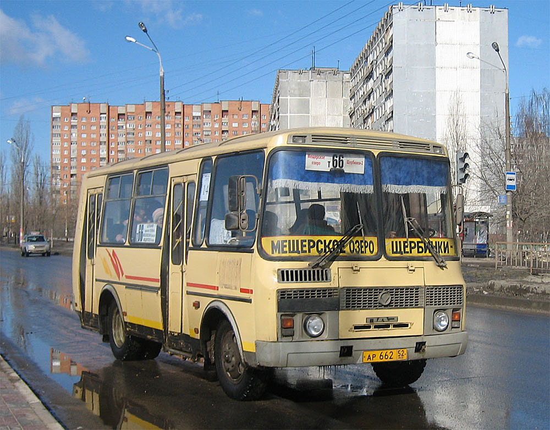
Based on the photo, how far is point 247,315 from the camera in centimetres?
708

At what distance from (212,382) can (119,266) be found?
9.07 feet

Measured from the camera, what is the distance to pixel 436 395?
7.71 meters

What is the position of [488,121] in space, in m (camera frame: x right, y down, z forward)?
(20.17, -8.82, 67.38)

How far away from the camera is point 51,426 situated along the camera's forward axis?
21.2 feet

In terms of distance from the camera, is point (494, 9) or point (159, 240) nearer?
point (159, 240)

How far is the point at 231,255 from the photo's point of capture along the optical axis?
7.51m

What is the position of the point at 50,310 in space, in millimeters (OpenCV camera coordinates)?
(-5322, 2260, 16859)

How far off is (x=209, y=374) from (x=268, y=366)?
8.35 ft

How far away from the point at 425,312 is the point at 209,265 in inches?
95.3

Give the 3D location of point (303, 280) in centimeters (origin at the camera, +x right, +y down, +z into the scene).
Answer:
(27, 63, 682)

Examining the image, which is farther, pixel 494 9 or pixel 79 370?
pixel 494 9

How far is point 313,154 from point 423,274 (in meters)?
1.68

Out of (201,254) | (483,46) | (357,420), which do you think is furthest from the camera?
(483,46)

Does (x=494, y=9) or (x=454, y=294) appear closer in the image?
(x=454, y=294)

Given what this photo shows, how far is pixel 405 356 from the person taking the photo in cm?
716

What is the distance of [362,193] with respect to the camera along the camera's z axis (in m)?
7.32

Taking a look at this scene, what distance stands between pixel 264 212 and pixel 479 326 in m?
7.86

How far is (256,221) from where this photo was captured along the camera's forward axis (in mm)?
7168

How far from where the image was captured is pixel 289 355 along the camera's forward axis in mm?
6715

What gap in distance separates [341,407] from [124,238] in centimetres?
461

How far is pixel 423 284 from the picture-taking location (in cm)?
731

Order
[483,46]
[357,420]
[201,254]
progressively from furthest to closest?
[483,46] → [201,254] → [357,420]
